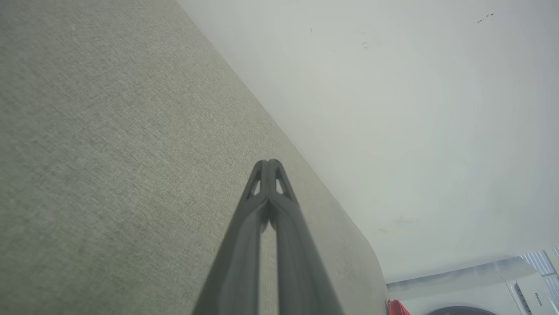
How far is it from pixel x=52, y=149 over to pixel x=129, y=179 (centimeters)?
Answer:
about 4.8 centimeters
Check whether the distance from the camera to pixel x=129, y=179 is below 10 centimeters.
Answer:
no
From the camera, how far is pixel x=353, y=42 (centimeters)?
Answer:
about 53.1 centimeters
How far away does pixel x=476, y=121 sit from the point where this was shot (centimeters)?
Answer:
about 60.3 centimeters
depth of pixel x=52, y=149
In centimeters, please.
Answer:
about 12.7 centimeters
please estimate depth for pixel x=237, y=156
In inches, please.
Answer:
about 10.2 inches
